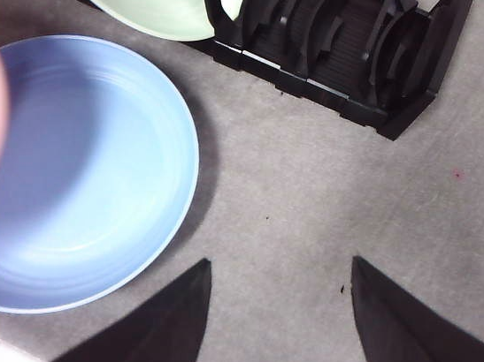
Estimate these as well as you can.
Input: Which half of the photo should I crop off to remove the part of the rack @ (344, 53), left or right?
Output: right
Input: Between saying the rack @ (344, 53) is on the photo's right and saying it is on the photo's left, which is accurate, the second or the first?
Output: the first
